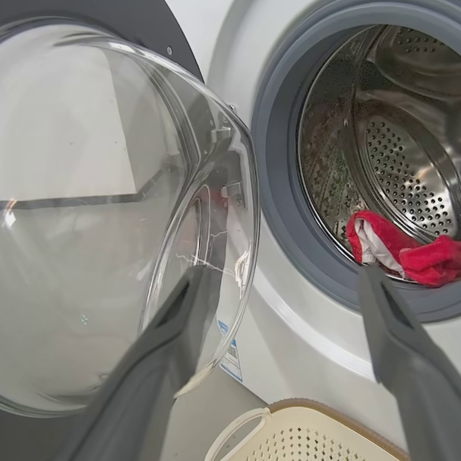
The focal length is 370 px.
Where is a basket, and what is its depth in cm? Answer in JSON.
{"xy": [311, 450], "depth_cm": 56.6}
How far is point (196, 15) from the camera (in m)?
0.451
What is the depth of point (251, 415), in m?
0.514
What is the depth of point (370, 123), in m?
0.767
